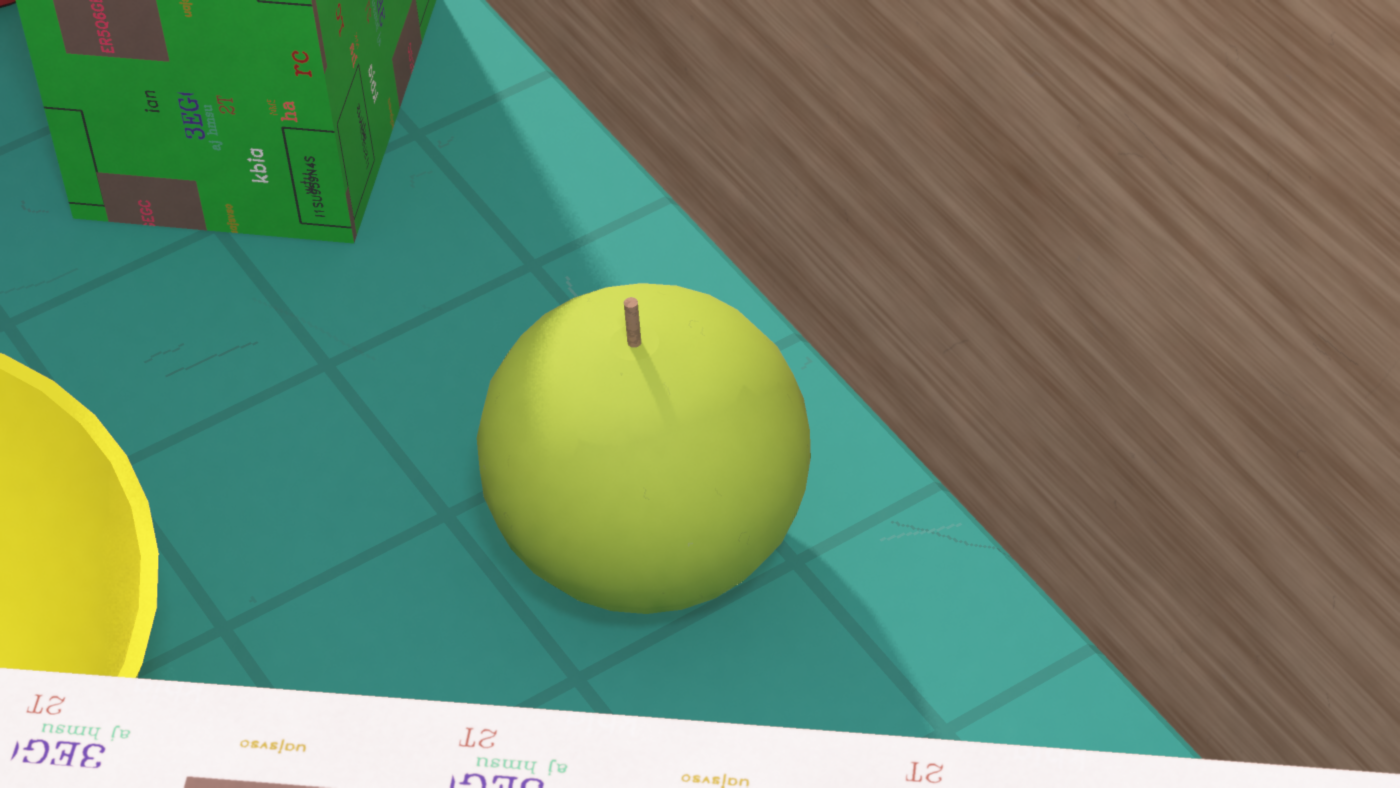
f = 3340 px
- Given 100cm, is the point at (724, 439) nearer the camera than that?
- yes
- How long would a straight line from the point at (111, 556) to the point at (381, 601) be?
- 5.5cm
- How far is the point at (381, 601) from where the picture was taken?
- 62.2cm
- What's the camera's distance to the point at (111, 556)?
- 59.2cm
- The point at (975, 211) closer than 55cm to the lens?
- no
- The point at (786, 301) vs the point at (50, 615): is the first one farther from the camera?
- yes
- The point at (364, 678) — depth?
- 61.0cm
